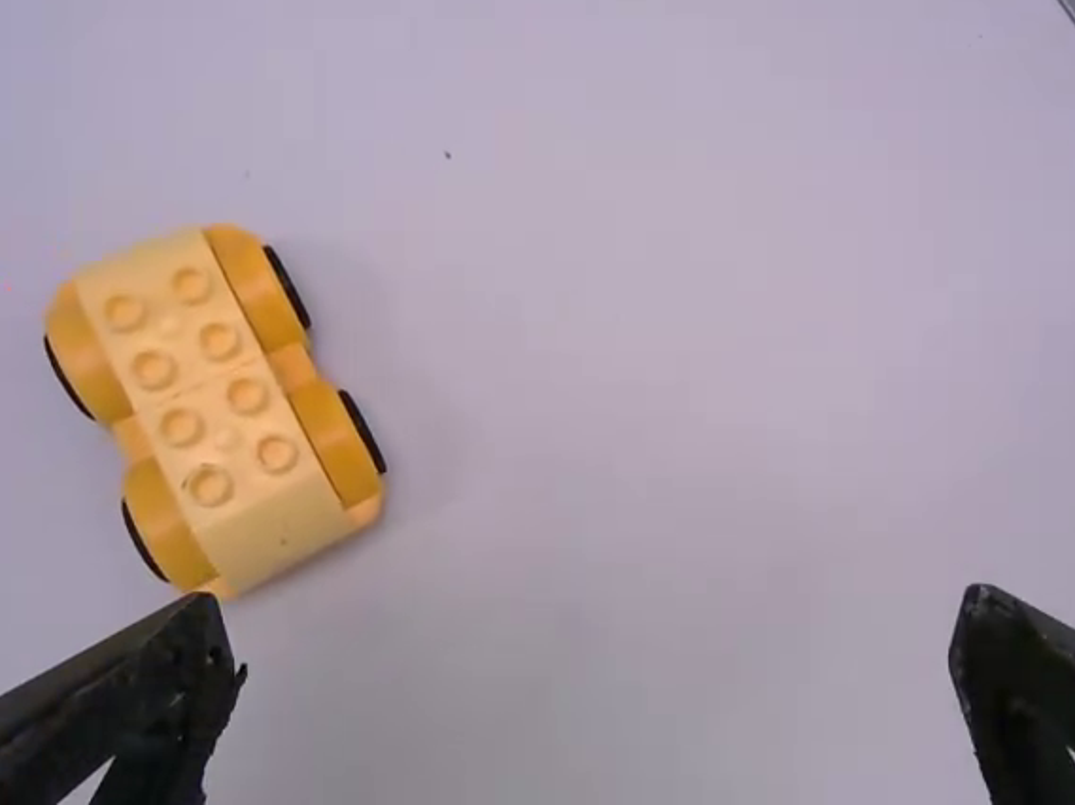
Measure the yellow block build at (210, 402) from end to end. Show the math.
Physical span ≈ 8.8 cm
Endpoints: (133, 248), (292, 566)
Span in the image = √((292 − 133)² + (566 − 248)²) = 356 px
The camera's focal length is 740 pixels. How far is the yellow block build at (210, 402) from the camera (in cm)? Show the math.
Distance = focal length × physical span / span in the image = 740 × 8.8 / 356 = 18.3 cm
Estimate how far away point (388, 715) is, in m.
0.202
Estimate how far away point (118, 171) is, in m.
0.223
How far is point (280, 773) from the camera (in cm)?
19.3
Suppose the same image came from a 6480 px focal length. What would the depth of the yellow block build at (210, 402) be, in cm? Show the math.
Distance = focal length × physical span / span in the image = 6480 × 8.8 / 356 = 160.2 cm
